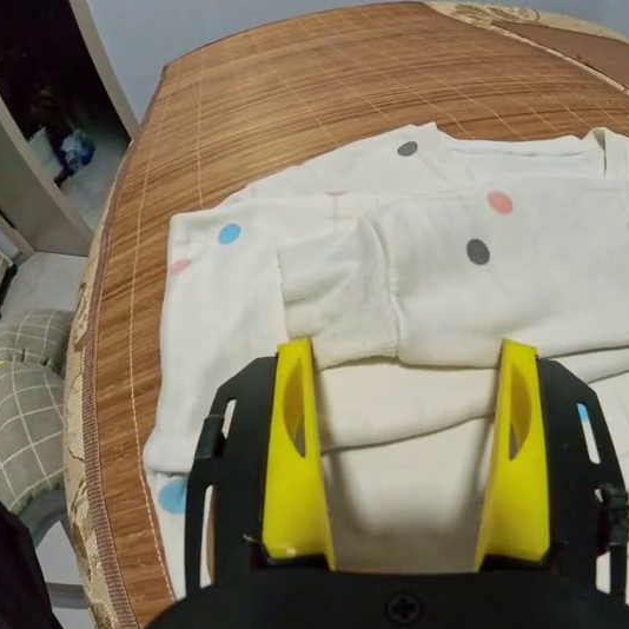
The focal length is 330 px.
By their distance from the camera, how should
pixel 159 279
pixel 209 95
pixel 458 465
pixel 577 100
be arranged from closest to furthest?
pixel 458 465 < pixel 159 279 < pixel 577 100 < pixel 209 95

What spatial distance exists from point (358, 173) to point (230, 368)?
0.805 ft

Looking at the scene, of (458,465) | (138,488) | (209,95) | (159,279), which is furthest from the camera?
(209,95)

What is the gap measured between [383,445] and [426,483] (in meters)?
0.037

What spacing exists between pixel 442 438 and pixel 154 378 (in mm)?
239

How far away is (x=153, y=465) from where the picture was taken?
20.3cm

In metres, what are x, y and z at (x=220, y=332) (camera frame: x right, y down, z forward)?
(-0.071, 0.013, 0.253)

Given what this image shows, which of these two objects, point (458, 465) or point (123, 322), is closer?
point (458, 465)

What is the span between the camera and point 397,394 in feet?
0.676

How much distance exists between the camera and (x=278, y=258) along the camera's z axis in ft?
0.950

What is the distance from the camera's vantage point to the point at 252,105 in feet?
1.861

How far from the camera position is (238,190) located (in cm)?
39.5

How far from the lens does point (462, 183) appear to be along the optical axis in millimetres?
320

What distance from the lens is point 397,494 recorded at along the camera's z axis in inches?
7.16

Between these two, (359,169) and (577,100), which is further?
(577,100)

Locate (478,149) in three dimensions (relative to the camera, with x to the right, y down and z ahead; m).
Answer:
(0.191, -0.213, 0.355)

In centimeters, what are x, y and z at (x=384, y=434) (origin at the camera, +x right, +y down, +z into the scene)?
(4.2, 7.5, 19.7)

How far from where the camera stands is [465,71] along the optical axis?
52.7cm

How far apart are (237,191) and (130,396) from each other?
0.838 ft

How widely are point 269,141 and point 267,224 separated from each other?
0.682 feet

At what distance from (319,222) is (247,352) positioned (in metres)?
0.141

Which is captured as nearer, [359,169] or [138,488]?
[138,488]

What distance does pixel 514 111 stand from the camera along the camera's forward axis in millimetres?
408
